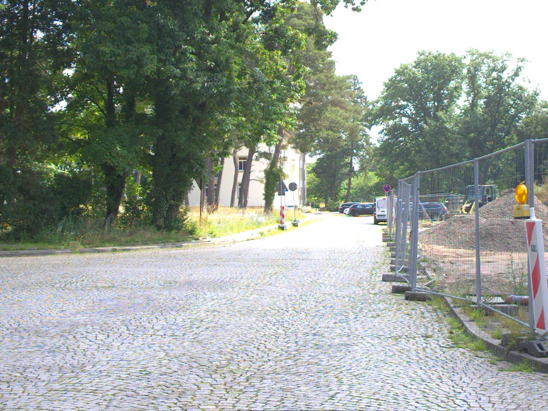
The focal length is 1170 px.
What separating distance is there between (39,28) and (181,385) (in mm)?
34916

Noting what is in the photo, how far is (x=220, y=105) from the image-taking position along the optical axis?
48166mm

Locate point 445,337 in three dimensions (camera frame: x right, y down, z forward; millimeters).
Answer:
(2028, 1546, 13835)

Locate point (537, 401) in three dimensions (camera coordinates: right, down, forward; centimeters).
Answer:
(209, 154, 930)

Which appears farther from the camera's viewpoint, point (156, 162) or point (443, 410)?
point (156, 162)

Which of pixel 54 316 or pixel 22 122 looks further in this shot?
pixel 22 122

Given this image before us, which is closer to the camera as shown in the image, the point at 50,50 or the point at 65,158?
the point at 50,50

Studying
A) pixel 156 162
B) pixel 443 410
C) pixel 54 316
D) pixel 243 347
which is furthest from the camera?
pixel 156 162

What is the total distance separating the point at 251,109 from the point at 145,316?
34164 millimetres

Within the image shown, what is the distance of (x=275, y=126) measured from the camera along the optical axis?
153ft

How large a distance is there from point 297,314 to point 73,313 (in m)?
3.10

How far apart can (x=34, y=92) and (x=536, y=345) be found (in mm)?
33821

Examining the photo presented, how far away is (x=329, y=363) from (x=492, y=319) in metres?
3.58

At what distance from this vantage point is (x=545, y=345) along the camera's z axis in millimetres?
11070

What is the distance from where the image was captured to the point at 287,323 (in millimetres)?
15101

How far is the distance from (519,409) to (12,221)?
3525cm

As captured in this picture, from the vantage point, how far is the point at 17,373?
35.3 ft

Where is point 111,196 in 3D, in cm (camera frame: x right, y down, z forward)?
(-635, -36, 4591)

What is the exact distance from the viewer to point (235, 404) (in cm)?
898

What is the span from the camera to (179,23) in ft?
134

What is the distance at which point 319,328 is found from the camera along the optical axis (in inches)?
581

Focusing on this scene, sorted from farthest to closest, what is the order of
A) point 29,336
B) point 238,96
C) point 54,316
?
point 238,96 → point 54,316 → point 29,336

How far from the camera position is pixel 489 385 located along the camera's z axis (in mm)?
10131
